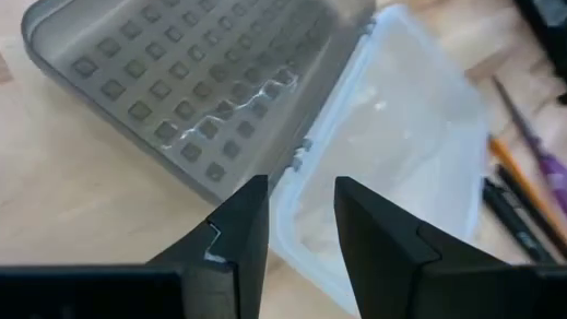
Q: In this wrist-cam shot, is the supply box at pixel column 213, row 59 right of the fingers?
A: No
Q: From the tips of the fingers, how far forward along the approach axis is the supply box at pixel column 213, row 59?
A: ~0.136 m
